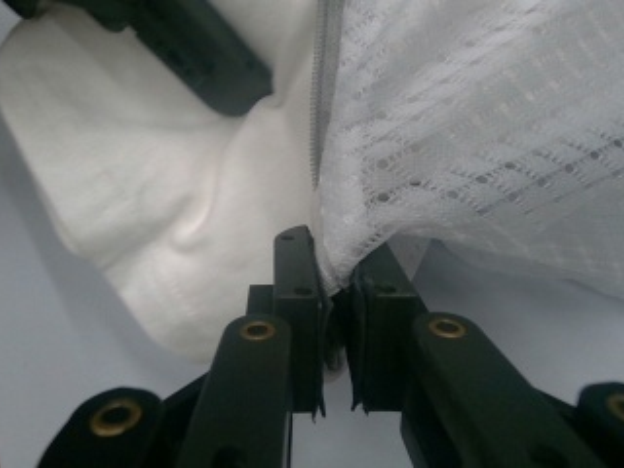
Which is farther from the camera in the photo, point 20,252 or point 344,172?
point 20,252

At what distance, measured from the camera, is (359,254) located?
0.09m

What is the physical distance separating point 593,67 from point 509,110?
0.02 m

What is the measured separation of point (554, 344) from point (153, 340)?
0.508ft

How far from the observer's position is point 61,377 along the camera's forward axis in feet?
0.53

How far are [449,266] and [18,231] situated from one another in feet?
0.65

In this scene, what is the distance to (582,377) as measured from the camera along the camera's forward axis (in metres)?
0.16

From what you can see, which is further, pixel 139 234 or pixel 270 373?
pixel 139 234

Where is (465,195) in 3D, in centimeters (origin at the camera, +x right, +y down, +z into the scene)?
(3.0, -0.8, 8.6)

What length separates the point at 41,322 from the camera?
17.2 cm

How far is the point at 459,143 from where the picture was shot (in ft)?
0.28

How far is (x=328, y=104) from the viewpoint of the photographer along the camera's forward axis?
80mm

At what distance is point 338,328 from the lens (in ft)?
0.31

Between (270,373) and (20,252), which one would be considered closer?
(270,373)

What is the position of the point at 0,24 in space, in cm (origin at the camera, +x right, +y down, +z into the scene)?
(-19.2, -13.0, 24.9)

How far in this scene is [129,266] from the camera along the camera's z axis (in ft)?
0.53

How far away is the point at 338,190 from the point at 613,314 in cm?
14.3
